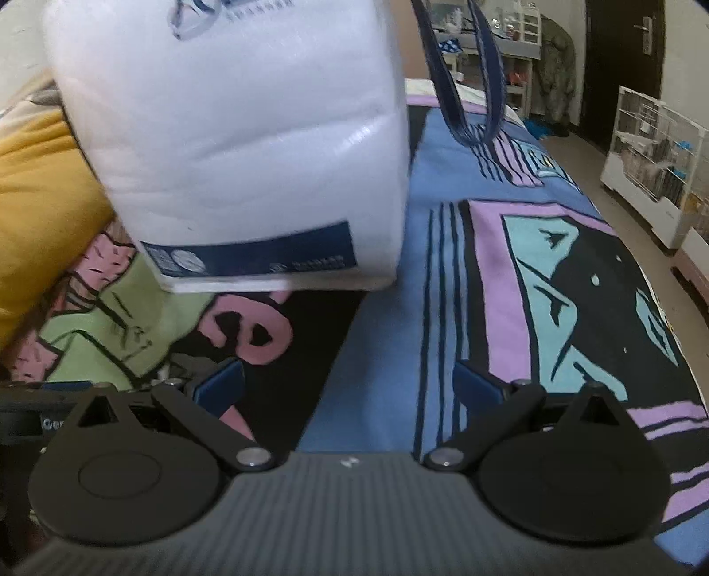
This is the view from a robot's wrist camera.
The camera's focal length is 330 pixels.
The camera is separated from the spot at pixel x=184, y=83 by 15.2 centimetres.
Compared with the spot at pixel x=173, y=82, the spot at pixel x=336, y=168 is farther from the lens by 5.9 centimetres.
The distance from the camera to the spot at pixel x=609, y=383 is 17.2 centimetres.
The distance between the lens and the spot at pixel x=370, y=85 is 17.9 centimetres.
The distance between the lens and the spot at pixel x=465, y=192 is 36.2 centimetres.
